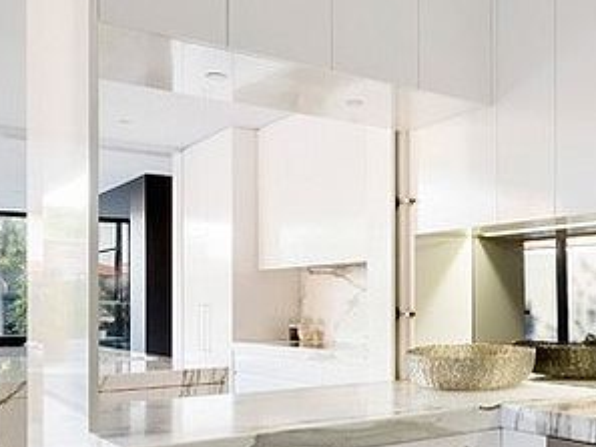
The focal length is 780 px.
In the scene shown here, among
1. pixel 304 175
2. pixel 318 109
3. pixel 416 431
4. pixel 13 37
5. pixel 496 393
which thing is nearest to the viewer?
pixel 416 431

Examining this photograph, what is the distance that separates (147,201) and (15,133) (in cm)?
169

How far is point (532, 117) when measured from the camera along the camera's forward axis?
2.64 metres

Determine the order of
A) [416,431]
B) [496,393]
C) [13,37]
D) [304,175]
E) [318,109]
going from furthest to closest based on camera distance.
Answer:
[304,175], [13,37], [318,109], [496,393], [416,431]

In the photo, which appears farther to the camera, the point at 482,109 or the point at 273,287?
the point at 273,287

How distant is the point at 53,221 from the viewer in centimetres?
244

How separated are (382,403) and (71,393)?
33.9 inches

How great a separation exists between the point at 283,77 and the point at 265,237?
3.36 metres

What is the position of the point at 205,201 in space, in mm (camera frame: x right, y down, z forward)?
(-683, -158, 6478)

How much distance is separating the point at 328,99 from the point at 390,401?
1098 mm

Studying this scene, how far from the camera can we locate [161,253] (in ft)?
26.2

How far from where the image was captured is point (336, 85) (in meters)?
2.65

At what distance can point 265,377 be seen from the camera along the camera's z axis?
5.11m

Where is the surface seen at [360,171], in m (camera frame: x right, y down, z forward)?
(0.41, -0.32, 4.87)

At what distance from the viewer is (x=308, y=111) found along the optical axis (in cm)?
301

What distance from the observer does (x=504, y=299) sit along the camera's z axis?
3.00m

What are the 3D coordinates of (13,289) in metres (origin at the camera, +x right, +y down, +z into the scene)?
(-3.40, 0.86, 10.38)

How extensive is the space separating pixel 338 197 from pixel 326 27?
8.37 ft

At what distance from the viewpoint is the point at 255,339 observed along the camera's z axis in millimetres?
5872

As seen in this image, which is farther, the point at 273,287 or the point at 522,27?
the point at 273,287

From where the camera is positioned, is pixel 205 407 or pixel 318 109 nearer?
pixel 205 407

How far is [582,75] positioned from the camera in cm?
244

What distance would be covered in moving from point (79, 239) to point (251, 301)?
3.81 metres
